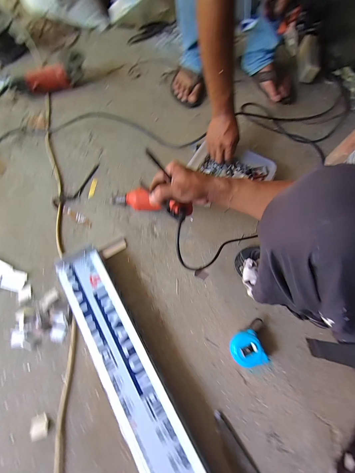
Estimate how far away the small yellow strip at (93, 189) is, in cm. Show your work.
Opposite edges: (95, 178), (89, 198)
Real size: about 6.5 cm
Size in the image = sqrt((95 - 89)^2 + (198 - 178)^2) = 21 px
Focal length: about 210 px
Distance from the camera = focal length * real size / size in the image = 210 * 6.5 / 21 = 65.0 cm
